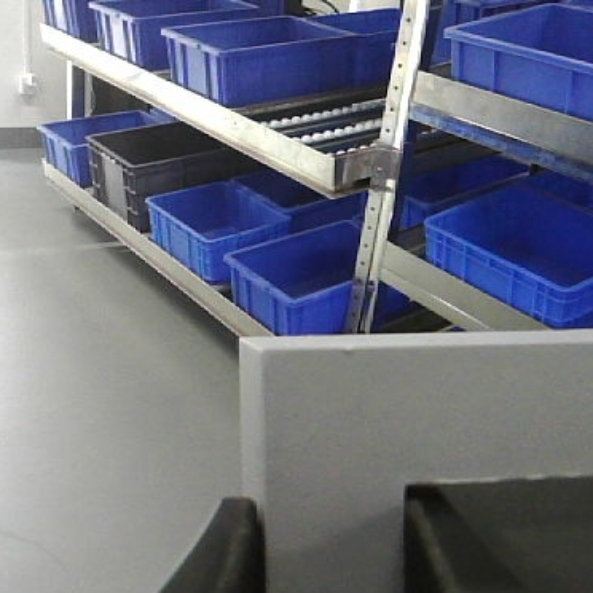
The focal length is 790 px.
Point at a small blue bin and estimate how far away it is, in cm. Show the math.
Pixel: (246, 62)
Opposite edges: (172, 70), (356, 50)
Size in the image = √((356 - 172)² + (70 - 50)²) = 185 px
True size ≈ 52.7 cm
Distance from the camera = focal length × true size / size in the image = 790 × 52.7 / 185 = 225.0 cm
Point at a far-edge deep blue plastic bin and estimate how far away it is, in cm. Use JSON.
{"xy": [536, 251], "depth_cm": 192.0}
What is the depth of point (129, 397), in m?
2.149
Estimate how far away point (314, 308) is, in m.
2.030
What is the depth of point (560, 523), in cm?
12.8
